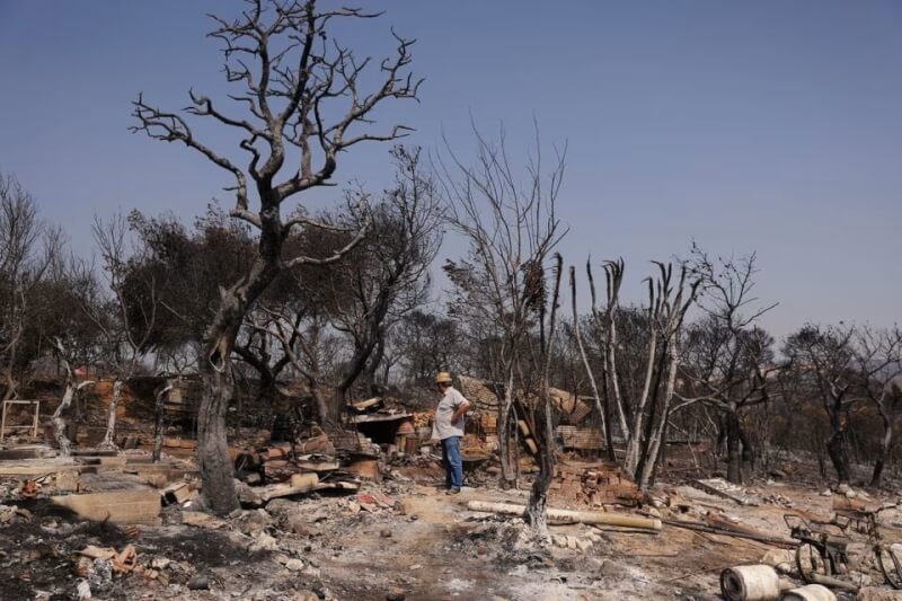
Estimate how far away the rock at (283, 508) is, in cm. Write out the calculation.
Opposite edges: (264, 508), (298, 508)
True span ≈ 38.2 cm
Span in pixels = 298 − 264 = 34 px
Focal length ≈ 720 px
Distance = focal length × true span ÷ span in pixels = 720 × 38.2 ÷ 34 = 808.9 cm
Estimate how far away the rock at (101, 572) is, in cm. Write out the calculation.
Opposite edges: (100, 558), (100, 589)
True span ≈ 21.8 cm
Span in pixels = 589 − 558 = 31 px
Distance = focal length × true span ÷ span in pixels = 720 × 21.8 ÷ 31 = 506.3 cm
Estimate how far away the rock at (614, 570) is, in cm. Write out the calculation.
Opposite edges: (597, 571), (628, 571)
True span ≈ 28.3 cm
Span in pixels = 628 − 597 = 31 px
Distance = focal length × true span ÷ span in pixels = 720 × 28.3 ÷ 31 = 657.3 cm
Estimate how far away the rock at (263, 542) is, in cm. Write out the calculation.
Opposite edges: (248, 547), (278, 546)
True span ≈ 26.9 cm
Span in pixels = √((278 − 248)² + (547 − 546)²) = 30 px
Distance = focal length × true span ÷ span in pixels = 720 × 26.9 ÷ 30 = 645.6 cm
